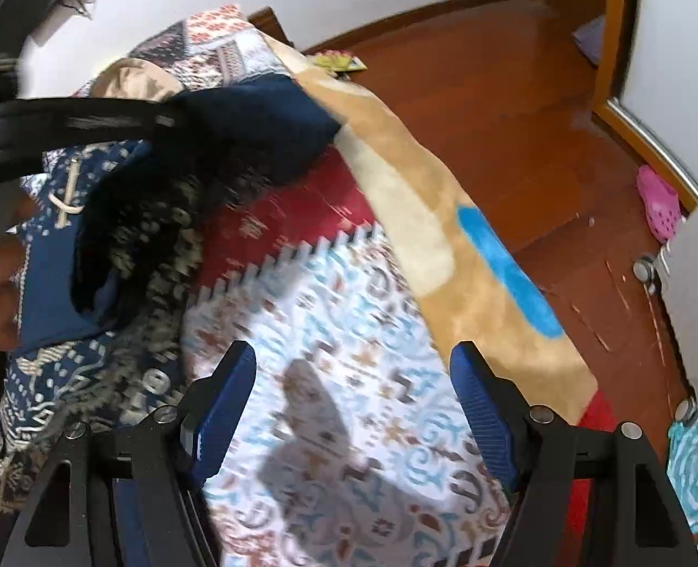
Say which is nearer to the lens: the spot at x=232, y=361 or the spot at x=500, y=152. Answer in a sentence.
In this photo, of the spot at x=232, y=361 and the spot at x=500, y=152, the one closer to the camera is the spot at x=232, y=361.
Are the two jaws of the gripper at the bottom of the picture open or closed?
Open
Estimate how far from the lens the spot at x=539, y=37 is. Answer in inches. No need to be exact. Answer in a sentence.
The depth at the spot at x=539, y=37 is 38 inches.
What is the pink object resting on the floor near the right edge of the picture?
It is a pink clog-style shoe with holes in it.
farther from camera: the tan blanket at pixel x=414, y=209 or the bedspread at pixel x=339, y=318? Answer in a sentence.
In terms of distance to the camera, between the tan blanket at pixel x=414, y=209 and the bedspread at pixel x=339, y=318 the larger belongs to the tan blanket.
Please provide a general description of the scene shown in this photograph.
The photograph shows an indoor space viewed from above a surface covered with several patterned fabrics, with dark garments lying on the left. A reddish-brown floor is visible on the right, where a few items rest near a wood-framed edge. The two dark jaws of a gripper extend into the view from the bottom.
